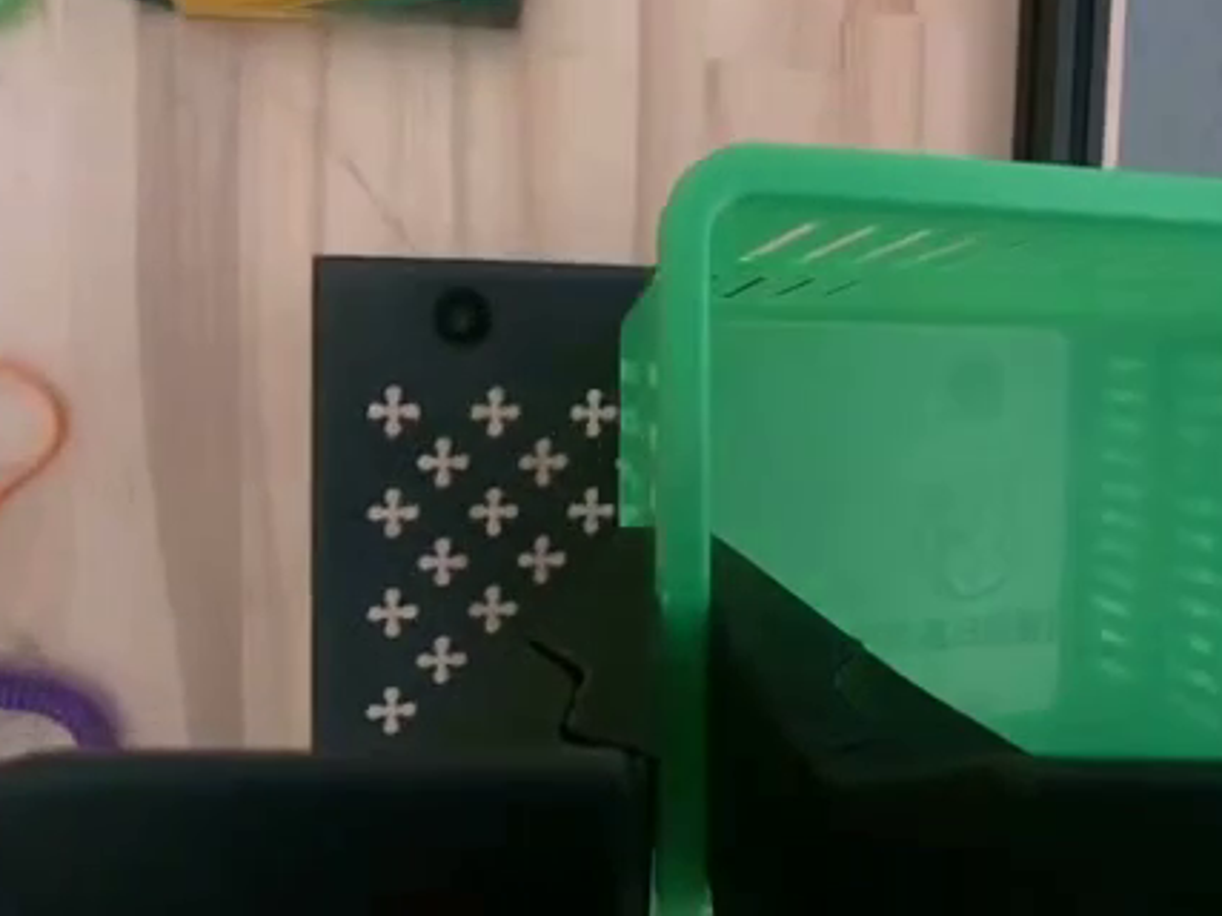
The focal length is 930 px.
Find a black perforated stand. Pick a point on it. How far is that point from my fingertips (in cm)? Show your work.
Where the fingertips would meet: pixel (679, 564), depth ≈ 10.9 cm
Black perforated stand: pixel (447, 530), depth ≈ 14.6 cm
Forward = object depth - fingertip depth = 14.6 - 10.9 = 3.7 cm
Right of the fingertips ≈ -3.3 cm
Down from the fingertips ≈ 0.1 cm
Total distance = sqrt(forward^2 + right^2 + down^2) = sqrt(3.7^2 + (-3.3)^2 + 0.1^2) = 5.0 cm
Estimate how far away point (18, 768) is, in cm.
3.4
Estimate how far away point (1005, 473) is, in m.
0.19
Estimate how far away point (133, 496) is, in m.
0.27
